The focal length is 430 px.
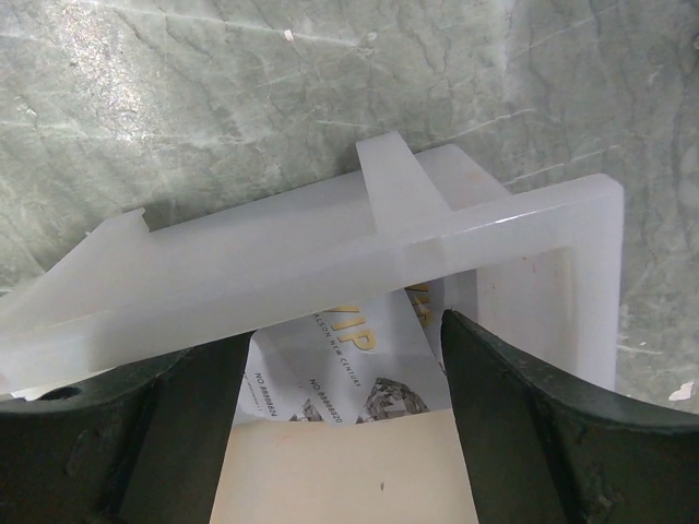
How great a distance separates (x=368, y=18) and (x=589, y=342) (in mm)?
107

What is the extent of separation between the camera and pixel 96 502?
0.066 meters

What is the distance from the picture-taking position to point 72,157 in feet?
0.464

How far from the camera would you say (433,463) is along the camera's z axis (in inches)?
6.26

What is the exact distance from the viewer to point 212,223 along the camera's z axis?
0.141 m

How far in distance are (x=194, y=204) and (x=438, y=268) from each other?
10.5 centimetres

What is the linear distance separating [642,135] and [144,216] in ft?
0.582

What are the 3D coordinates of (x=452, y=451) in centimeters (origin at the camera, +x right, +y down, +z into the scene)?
(3.9, 7.0, 16.0)

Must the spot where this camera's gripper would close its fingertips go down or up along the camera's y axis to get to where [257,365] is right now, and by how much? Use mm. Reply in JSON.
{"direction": "down", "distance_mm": 20}

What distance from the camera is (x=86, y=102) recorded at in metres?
0.133

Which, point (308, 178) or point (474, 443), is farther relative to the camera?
point (308, 178)

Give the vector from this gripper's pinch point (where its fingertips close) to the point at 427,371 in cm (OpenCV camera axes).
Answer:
(2.9, 2.2, 1.2)

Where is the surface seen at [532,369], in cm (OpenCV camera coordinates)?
(3.9, 2.2, 9.0)

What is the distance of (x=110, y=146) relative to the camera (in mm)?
140

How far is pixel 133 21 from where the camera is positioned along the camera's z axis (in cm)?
12.3

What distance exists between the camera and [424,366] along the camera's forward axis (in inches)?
6.30

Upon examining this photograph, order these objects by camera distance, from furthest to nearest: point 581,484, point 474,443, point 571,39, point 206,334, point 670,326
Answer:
point 670,326, point 571,39, point 474,443, point 206,334, point 581,484

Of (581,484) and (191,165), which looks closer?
(581,484)

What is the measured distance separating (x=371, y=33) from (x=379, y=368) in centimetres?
11.3

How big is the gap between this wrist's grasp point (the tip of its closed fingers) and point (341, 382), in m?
0.030

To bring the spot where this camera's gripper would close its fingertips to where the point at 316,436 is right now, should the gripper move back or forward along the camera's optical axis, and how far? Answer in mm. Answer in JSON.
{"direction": "forward", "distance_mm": 36}

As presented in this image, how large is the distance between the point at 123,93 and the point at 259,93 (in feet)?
0.139

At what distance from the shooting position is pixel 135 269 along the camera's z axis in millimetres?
121

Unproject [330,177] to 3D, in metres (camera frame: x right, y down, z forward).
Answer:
(-0.006, -0.030, 0.149)

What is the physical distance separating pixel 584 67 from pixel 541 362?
10.0 cm

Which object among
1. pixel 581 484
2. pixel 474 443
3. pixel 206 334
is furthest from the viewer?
pixel 474 443

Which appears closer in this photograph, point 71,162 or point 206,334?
point 206,334
